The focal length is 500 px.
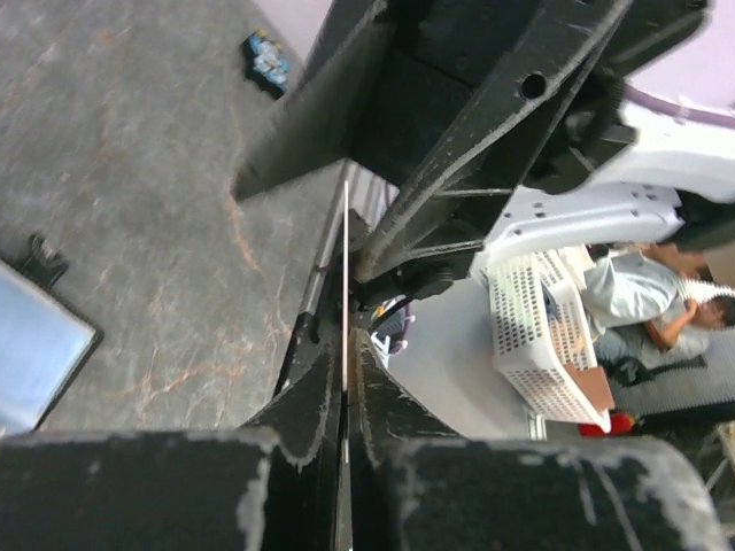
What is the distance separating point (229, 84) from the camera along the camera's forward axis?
0.501 meters

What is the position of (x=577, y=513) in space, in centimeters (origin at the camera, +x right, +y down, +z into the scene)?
(1.3, 1.5, 3.1)

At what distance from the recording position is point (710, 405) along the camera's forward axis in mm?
3713

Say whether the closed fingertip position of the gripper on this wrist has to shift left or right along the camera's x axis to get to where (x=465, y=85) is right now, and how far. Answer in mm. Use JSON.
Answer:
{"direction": "right", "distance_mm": 44}

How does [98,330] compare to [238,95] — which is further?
[238,95]

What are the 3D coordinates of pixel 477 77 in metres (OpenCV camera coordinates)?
(0.041, -0.074, 0.187)

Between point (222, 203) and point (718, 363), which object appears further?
point (718, 363)

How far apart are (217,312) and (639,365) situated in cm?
354.4

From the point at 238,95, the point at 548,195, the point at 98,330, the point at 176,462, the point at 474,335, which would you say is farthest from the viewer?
the point at 474,335

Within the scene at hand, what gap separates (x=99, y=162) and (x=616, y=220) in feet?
1.409

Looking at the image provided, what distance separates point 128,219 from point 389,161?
0.226 meters

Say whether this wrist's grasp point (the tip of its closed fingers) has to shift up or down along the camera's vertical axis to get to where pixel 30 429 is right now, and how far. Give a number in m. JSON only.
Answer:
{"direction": "down", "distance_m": 0.061}

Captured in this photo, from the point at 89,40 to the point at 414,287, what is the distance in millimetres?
335

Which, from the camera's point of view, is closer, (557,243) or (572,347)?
(557,243)

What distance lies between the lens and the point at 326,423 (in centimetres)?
8.1

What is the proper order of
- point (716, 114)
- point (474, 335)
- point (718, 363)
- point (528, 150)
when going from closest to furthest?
point (528, 150), point (716, 114), point (474, 335), point (718, 363)

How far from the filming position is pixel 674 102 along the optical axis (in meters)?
0.356

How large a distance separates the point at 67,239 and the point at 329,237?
0.282 m

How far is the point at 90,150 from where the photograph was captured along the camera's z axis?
343 millimetres

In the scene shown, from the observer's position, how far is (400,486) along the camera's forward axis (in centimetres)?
3.3

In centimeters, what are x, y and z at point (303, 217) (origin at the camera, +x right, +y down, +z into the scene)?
(-6.8, -6.1, 52.6)

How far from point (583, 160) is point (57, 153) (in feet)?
1.106

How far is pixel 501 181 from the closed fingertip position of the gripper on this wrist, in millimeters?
89

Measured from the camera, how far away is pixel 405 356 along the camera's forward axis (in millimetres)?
593

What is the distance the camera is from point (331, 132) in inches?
7.36

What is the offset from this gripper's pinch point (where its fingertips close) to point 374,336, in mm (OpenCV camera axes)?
(14, 49, 399)

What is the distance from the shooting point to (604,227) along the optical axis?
1.503 feet
